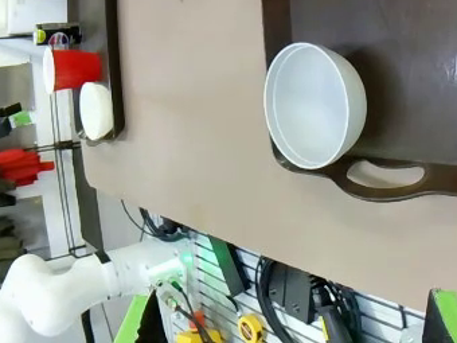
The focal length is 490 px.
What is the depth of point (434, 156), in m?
0.396
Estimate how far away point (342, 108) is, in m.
0.464
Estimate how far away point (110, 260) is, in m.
1.023
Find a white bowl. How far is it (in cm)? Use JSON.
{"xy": [313, 89], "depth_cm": 47.7}
